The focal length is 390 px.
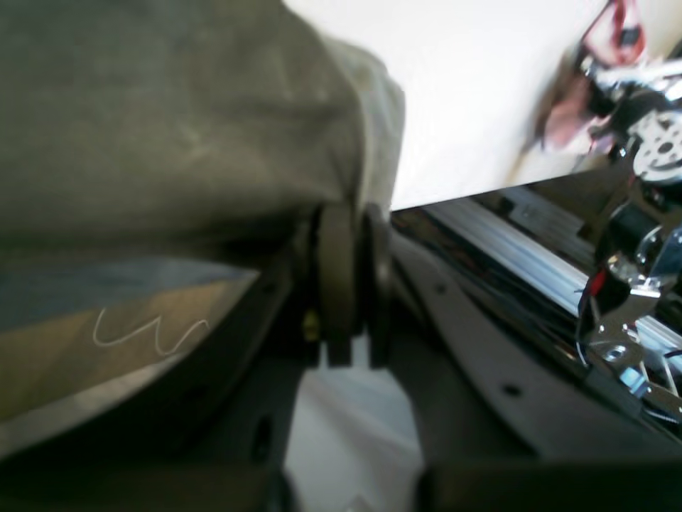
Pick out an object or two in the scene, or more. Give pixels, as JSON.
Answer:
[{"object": "T-shirt", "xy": [106, 143]}]

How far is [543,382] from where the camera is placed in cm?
6.0

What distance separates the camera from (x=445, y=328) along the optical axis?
0.070 metres

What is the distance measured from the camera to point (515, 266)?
31.13 inches

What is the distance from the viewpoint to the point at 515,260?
79.6 centimetres

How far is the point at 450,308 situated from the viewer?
0.076 meters

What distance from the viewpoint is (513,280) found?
0.791 m

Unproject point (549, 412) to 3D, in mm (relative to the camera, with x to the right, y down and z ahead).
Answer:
(29, 22, 54)

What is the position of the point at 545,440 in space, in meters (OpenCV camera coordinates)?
(0.026, 0.023, 0.049)

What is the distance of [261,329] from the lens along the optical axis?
7.2cm

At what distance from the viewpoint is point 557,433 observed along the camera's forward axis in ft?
0.164
